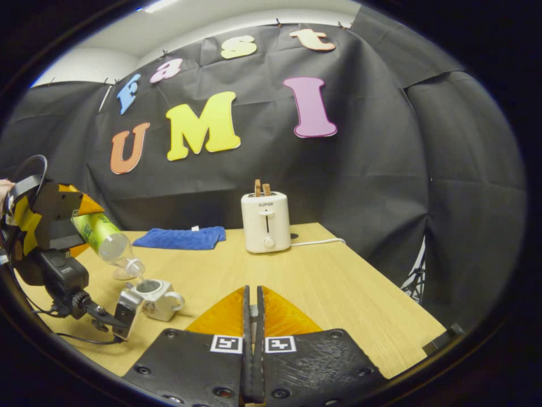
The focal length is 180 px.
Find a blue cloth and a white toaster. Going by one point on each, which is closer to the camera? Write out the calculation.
Blue cloth: at (160, 238), depth ≈ 61.2 cm
White toaster: at (266, 212), depth ≈ 45.7 cm
Compare the depths: 45.7 < 61.2
Answer: white toaster
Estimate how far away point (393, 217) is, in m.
0.528
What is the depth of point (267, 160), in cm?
66.2
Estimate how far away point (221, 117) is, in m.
0.672
